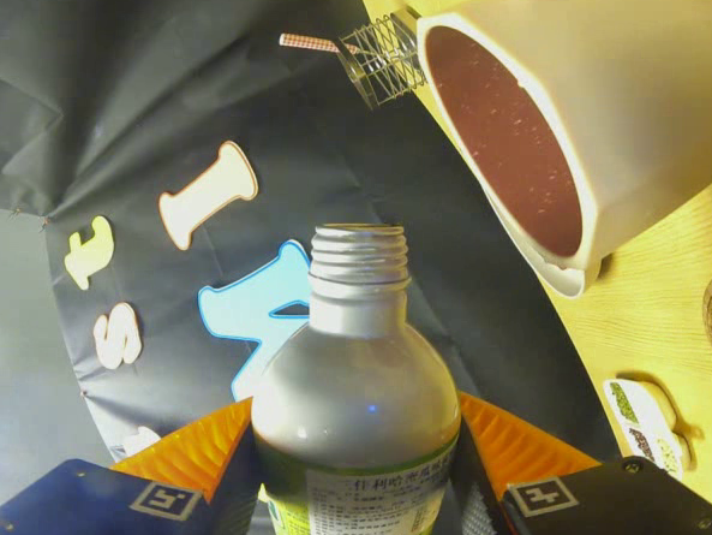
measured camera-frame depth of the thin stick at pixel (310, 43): 0.340 metres.
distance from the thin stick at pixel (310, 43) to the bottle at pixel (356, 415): 0.394 metres.
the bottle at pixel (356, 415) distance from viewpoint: 0.093 metres.
